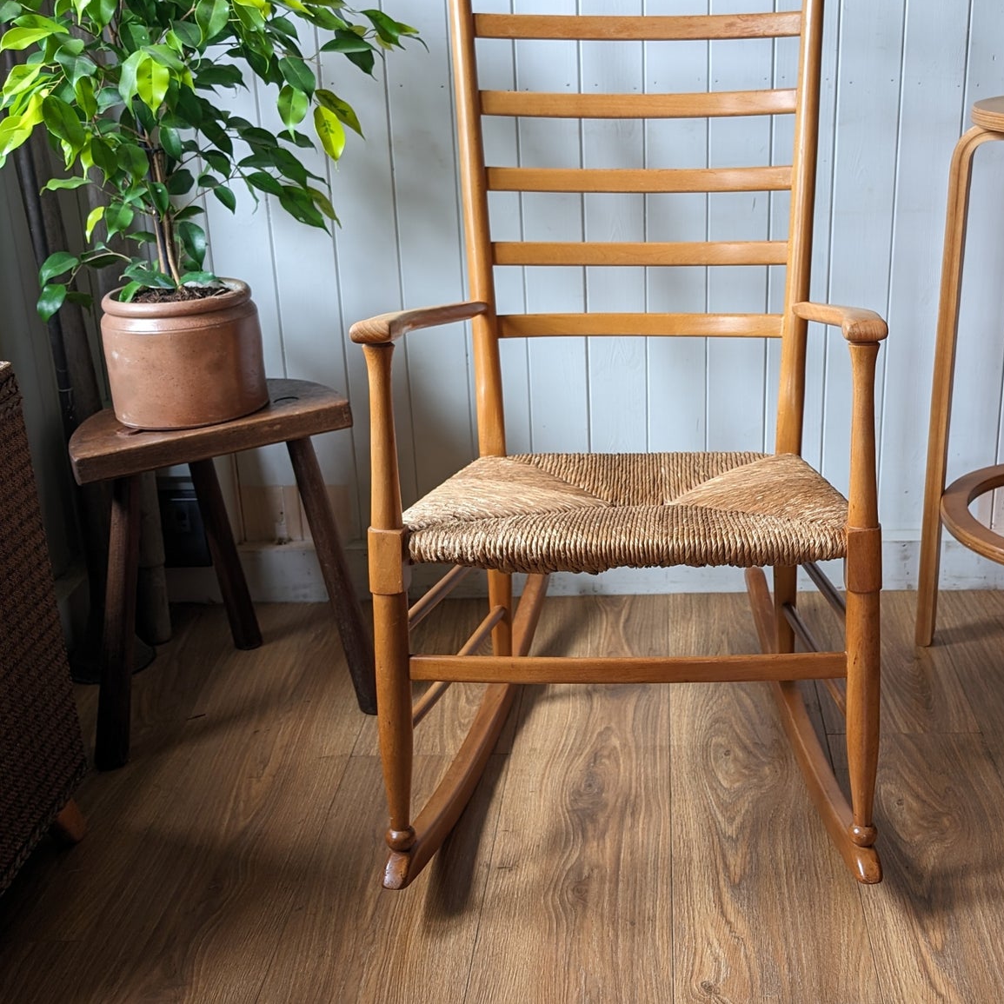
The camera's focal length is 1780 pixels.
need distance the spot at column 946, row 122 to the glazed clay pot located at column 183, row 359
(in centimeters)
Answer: About 97.9 cm.
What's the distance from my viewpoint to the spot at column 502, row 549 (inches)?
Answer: About 68.3 in.
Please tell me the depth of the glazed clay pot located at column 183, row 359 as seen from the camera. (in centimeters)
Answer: About 194.9 cm.
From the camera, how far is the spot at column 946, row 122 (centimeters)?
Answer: About 223.4 cm.
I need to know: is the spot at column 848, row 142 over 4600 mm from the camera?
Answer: No.
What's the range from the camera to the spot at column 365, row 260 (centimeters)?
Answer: About 227.5 cm.
